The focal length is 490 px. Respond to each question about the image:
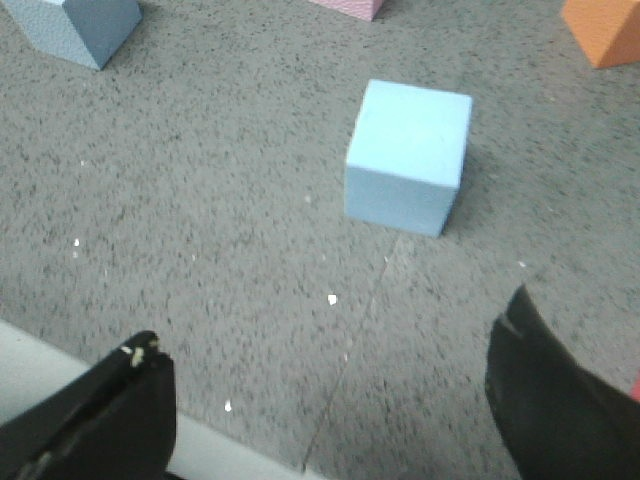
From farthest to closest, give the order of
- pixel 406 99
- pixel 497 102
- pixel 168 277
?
pixel 497 102
pixel 168 277
pixel 406 99

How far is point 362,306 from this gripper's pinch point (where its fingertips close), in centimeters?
16.9

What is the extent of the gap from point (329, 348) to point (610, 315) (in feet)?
0.515

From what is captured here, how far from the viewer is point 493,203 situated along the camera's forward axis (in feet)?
1.016

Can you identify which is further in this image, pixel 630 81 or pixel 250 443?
pixel 630 81

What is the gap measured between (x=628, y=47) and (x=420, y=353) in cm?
25.6

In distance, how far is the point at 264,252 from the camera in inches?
11.85

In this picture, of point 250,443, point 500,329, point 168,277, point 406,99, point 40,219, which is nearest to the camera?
point 500,329

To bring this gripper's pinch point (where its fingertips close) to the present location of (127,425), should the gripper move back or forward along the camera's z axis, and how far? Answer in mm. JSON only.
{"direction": "back", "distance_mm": 23}

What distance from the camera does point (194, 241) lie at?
30.6cm

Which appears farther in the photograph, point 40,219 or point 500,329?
point 40,219

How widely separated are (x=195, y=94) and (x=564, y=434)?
33.0cm

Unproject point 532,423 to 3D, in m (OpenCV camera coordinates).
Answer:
(0.041, 0.037, 0.094)

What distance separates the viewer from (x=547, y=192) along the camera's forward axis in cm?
31.2

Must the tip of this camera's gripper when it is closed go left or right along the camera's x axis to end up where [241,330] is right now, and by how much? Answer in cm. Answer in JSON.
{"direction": "left", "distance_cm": 4.6}

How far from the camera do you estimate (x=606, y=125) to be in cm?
33.2

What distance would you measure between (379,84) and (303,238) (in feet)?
0.332

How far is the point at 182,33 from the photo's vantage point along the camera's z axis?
38.5 cm

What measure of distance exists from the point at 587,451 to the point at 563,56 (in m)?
0.354

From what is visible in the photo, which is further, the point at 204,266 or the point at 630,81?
the point at 630,81

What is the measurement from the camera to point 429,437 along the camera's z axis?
25.2cm

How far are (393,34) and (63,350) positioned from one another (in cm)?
31.1

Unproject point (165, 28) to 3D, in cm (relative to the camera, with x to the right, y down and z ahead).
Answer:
(-11.8, -15.6, 38.8)

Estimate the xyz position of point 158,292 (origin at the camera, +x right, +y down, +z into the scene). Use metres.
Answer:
(-0.094, 0.038, 0.293)

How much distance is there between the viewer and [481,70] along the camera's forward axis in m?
0.358

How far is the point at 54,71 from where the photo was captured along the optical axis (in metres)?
0.373

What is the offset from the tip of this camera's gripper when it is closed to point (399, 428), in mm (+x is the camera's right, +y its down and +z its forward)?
(40, 71, 138)
